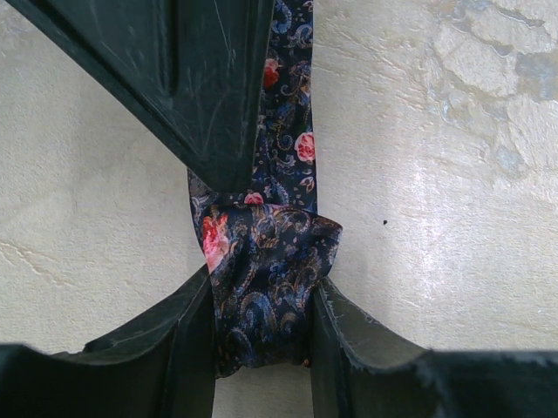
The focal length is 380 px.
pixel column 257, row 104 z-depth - 4 in
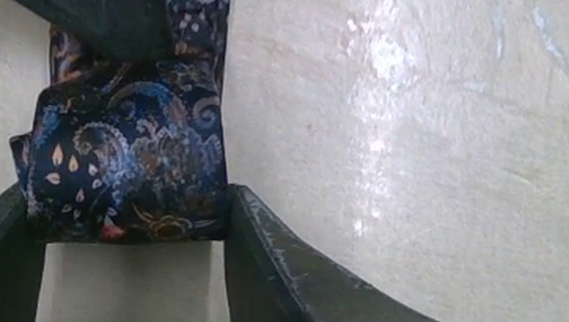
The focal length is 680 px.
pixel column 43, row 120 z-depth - 5 in
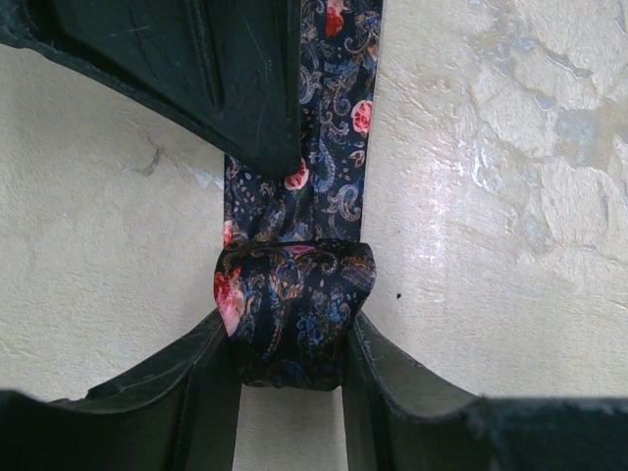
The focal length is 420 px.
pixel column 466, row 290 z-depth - 7 in
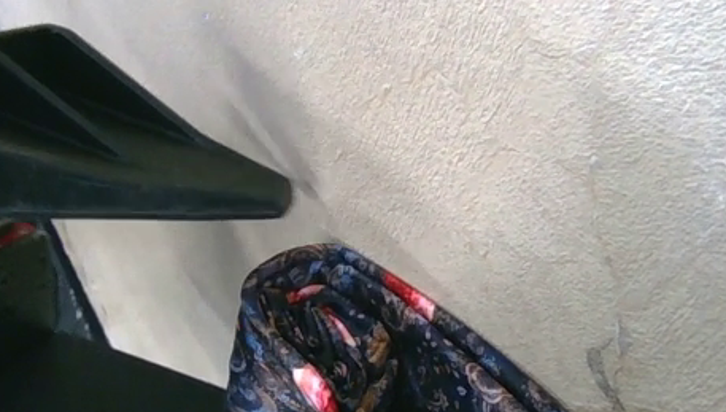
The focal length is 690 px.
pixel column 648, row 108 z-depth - 4 in
